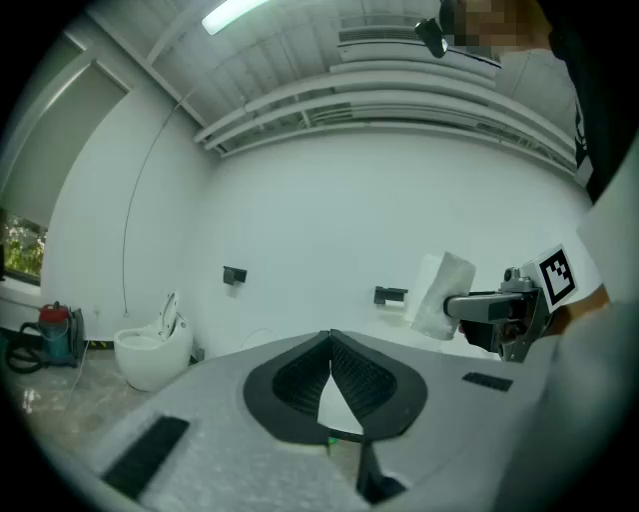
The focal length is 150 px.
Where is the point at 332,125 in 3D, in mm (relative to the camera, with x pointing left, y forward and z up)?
(-105, 1166, 1231)

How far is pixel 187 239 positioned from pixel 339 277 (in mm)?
1888

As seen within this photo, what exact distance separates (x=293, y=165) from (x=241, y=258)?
96.3 centimetres

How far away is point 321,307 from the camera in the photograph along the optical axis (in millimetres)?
911

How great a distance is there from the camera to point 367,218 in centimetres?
96.1

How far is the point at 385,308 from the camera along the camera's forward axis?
807 millimetres

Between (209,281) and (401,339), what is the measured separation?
1636 millimetres

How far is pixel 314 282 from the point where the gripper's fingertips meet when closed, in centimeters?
86.4

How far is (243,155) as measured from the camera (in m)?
1.594

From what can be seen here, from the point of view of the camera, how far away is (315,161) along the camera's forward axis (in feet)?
3.980

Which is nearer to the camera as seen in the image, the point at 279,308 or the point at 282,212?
the point at 279,308

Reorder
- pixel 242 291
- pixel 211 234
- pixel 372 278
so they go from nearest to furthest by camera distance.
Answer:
pixel 372 278, pixel 242 291, pixel 211 234

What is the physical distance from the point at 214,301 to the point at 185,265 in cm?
74.9

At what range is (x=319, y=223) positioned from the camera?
1050mm

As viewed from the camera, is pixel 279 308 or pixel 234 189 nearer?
pixel 279 308

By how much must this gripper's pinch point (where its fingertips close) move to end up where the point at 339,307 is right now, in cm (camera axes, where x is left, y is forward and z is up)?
(-10.1, 77.1, -26.2)

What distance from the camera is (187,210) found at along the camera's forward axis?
1443 mm

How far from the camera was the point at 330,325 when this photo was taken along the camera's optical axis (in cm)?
87.0

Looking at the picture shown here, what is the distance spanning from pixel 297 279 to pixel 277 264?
19.8cm

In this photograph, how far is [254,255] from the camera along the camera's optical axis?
1.148m

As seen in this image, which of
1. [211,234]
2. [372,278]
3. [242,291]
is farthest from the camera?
[211,234]

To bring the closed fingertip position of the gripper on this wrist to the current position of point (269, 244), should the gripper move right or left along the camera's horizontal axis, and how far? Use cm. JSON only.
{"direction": "left", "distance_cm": 41.8}

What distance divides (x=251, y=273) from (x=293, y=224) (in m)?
0.507

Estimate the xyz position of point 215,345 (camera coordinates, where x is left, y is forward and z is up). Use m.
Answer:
(0.958, 1.069, -0.810)

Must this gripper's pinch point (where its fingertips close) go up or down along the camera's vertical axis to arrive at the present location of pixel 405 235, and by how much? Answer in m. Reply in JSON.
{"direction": "up", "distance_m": 0.178}

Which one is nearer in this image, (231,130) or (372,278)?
(372,278)

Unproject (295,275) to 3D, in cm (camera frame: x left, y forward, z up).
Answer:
(18.3, 101.1, -13.7)
